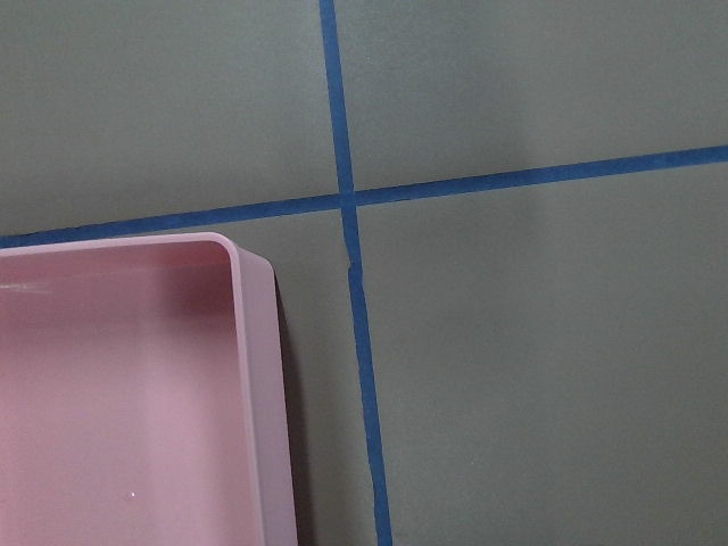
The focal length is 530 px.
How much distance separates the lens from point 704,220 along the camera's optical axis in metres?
0.338

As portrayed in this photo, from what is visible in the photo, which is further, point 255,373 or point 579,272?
point 579,272

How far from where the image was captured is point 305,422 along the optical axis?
357 mm

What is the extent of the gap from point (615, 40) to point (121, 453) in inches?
17.00

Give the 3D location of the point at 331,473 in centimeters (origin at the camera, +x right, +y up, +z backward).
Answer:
(-2.3, -13.7, -35.6)

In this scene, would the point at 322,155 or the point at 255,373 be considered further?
the point at 322,155

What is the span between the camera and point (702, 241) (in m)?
0.338

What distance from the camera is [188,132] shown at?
361 mm

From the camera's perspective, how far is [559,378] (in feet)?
1.132

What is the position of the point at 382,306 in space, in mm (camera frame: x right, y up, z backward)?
(12, -24, -353)

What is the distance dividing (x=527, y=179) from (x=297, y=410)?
0.218 meters

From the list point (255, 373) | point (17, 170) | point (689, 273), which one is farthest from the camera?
point (17, 170)

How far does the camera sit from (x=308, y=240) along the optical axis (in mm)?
356

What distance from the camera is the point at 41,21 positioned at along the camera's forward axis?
0.369 m

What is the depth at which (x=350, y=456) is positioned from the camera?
35.5cm

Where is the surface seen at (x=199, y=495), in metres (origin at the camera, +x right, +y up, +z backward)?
(-0.113, -0.153, -0.359)

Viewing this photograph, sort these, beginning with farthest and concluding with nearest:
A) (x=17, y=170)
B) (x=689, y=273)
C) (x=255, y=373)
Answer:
(x=17, y=170) > (x=689, y=273) > (x=255, y=373)

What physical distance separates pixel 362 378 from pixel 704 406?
0.223 meters

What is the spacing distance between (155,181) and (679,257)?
0.353 metres

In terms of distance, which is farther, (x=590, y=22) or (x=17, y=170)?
(x=17, y=170)

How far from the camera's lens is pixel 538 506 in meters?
0.347

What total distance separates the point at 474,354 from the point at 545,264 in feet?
0.246
